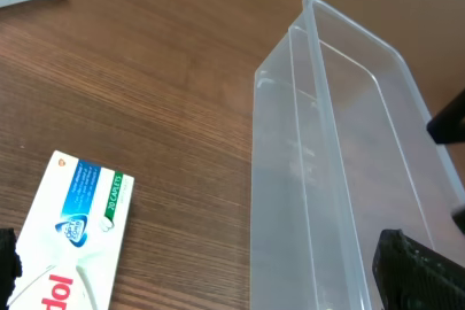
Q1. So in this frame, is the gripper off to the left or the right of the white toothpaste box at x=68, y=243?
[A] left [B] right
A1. B

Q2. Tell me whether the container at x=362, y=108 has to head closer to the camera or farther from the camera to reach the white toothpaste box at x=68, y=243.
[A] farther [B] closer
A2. B

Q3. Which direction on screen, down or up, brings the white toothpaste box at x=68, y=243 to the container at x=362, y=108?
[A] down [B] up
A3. B

